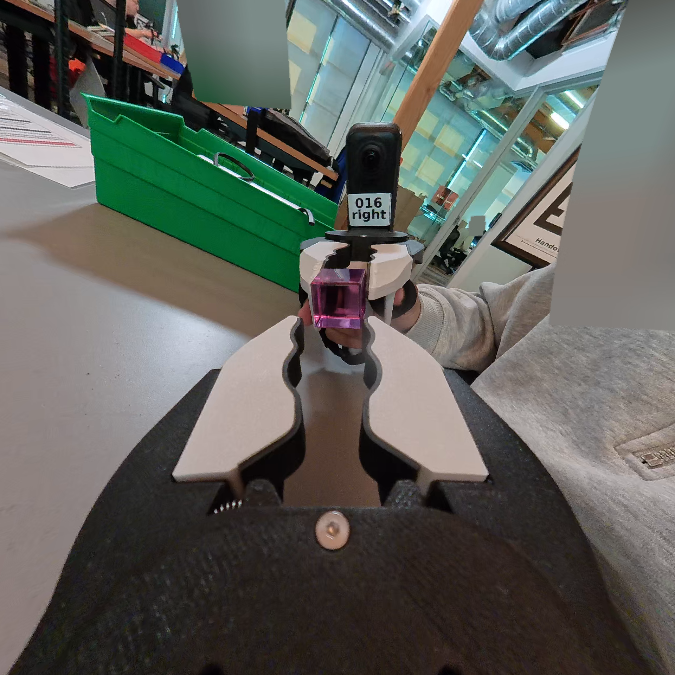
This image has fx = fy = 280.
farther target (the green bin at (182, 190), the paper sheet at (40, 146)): The paper sheet
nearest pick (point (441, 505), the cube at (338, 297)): Point (441, 505)
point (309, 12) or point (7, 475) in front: Point (7, 475)
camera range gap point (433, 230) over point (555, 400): 452cm
